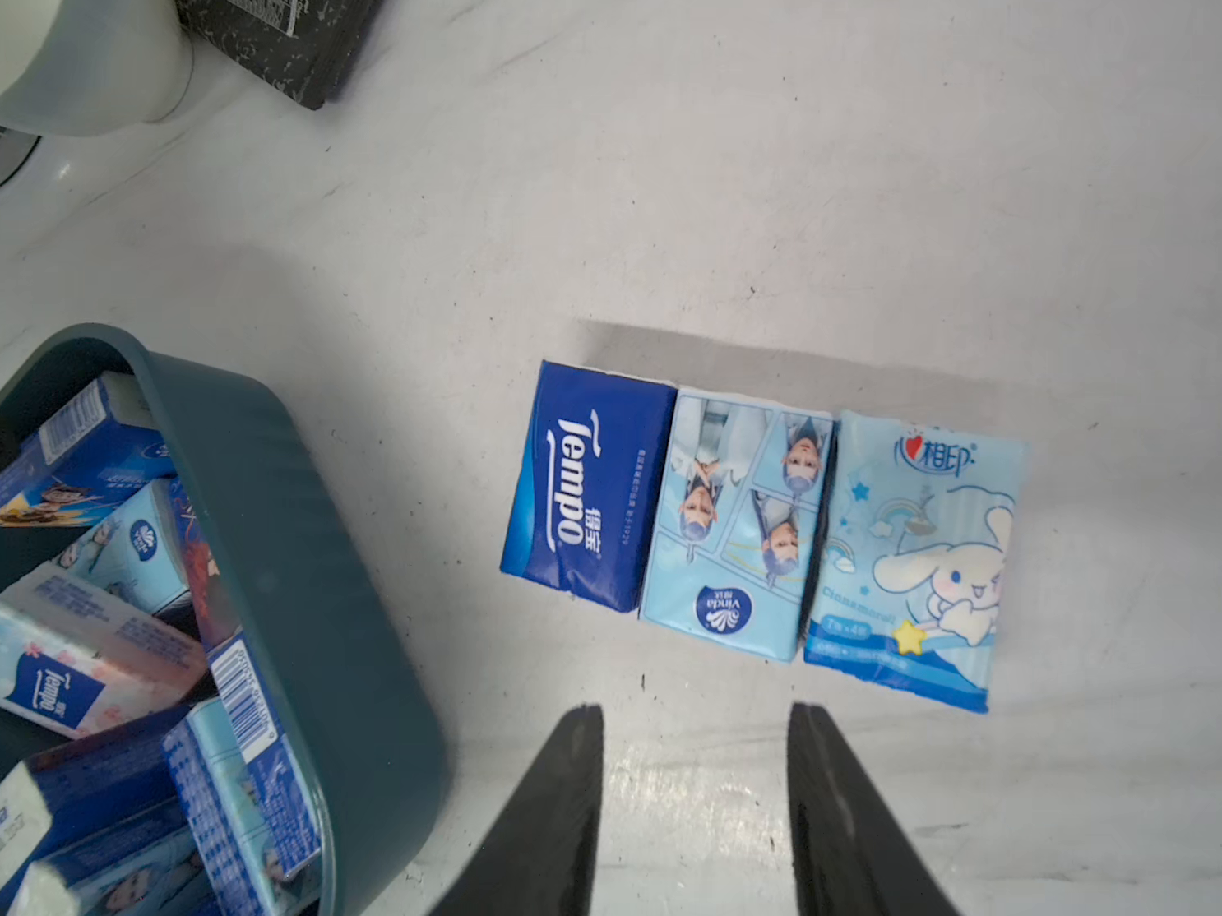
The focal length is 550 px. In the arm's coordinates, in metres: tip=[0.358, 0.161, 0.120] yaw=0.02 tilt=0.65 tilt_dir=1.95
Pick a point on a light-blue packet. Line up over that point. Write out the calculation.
Light-blue packet: at (927, 486)
Where the gripper would land: (761, 637)
Gap right in the picture ≈ 0.048 m
Gap up in the picture ≈ 0.043 m
Picture right, in the arm's axes = (cos(yaw), sin(yaw)) = (cos(0.02), sin(0.02)) = (1.000, 0.020)
Picture up, in the arm's axes = (-sin(yaw), cos(yaw)) = (-0.020, 1.000)
Move = gap right * picture right + gap up * picture up = 0.048 * (1.000, 0.020) + 0.043 * (-0.020, 1.000) = (0.047, 0.044) m
Target = tip + move = (0.358, 0.161) + (0.047, 0.044) = (0.405, 0.205) m
Distance to move = sqrt(0.047^2 + 0.044^2) = 0.064 m
Lined up before the move (within 0.02 m)? 0.064 >= 0.02, so no
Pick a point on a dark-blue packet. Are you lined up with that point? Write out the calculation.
Dark-blue packet: at (581, 516)
Where the gripper would land: (761, 637)
Gap right in the picture ≈ -0.060 m
Gap up in the picture ≈ 0.033 m
Picture right, in the arm's axes = (cos(yaw), sin(yaw)) = (cos(0.02), sin(0.02)) = (1.000, 0.020)
Picture up, in the arm's axes = (-sin(yaw), cos(yaw)) = (-0.020, 1.000)
Move = gap right * picture right + gap up * picture up = -0.060 * (1.000, 0.020) + 0.033 * (-0.020, 1.000) = (-0.061, 0.032) m
Target = tip + move = (0.358, 0.161) + (-0.061, 0.032) = (0.297, 0.193) m
Distance to move = sqrt((-0.061)^2 + 0.032^2) = 0.069 m
Lined up (within 0.02 m)? 0.069 >= 0.02, so no
